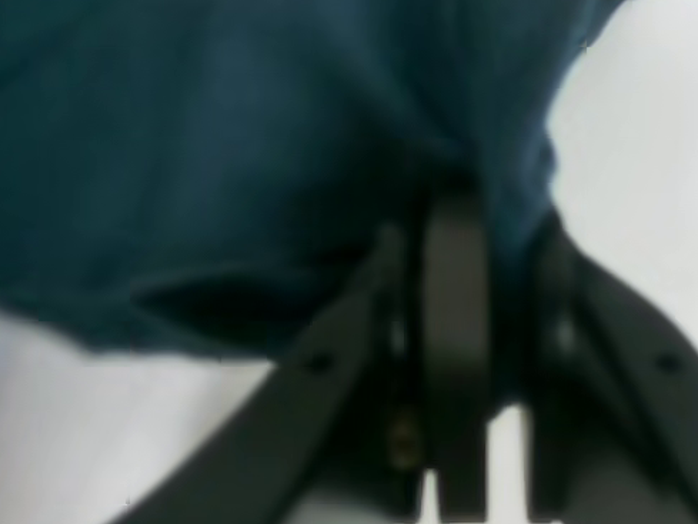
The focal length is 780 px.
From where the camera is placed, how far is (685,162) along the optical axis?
9.36 inches

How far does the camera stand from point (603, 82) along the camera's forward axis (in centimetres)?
24.4

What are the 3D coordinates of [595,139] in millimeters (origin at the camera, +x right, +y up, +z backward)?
(79, 39, -241)

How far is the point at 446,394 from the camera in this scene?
0.094 m

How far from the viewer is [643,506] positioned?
7.0 centimetres

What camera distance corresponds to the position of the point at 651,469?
0.218 feet

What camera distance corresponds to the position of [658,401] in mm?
71

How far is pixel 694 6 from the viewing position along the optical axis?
0.244 m

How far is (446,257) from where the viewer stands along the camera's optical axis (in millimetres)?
98

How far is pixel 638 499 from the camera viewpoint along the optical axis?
0.071 meters
